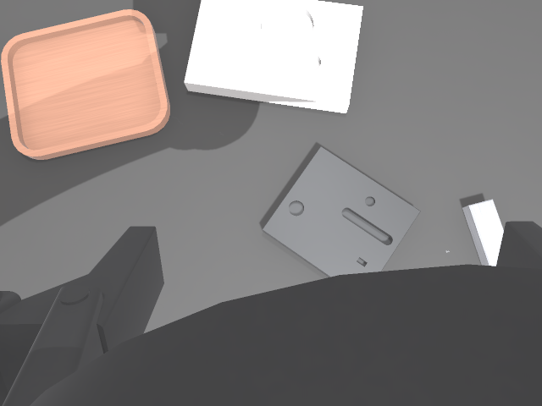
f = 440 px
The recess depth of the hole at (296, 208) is 5 millimeters.
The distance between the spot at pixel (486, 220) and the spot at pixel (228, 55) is 262 millimeters.
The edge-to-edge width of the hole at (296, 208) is 13 millimeters.
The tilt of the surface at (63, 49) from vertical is 90°.
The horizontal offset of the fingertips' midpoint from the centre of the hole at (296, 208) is 54 millimeters.
